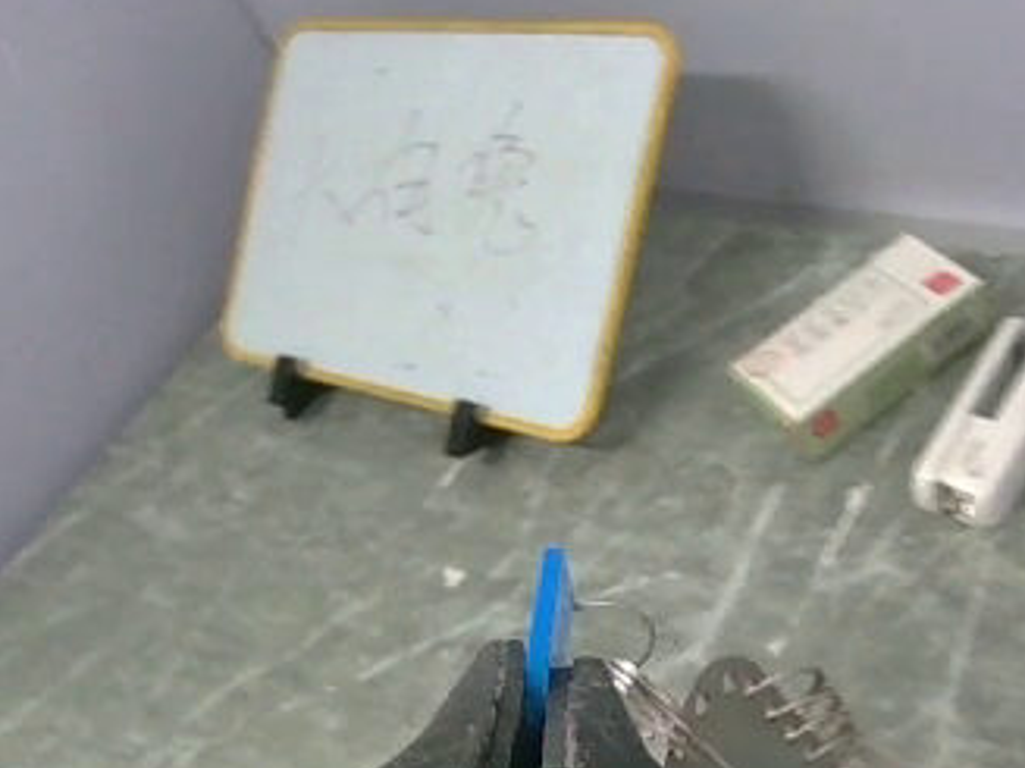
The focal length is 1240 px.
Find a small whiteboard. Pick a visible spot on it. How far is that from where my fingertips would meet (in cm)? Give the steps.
Where the fingertips would meet: at (571, 667), depth ≈ 14.9 cm
Small whiteboard: at (452, 173), depth ≈ 67.8 cm
Forward = object depth - fingertip depth = 67.8 - 14.9 = 52.9 cm
Right of the fingertips ≈ -7.6 cm
Down from the fingertips ≈ -21.1 cm
Total distance = √(forward² + right² + down²) = √(52.9² + (-7.6)² + (-21.1)²) = 57.5 cm
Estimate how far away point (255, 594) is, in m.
0.682
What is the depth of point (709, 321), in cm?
67.7
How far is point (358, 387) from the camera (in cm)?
71.6
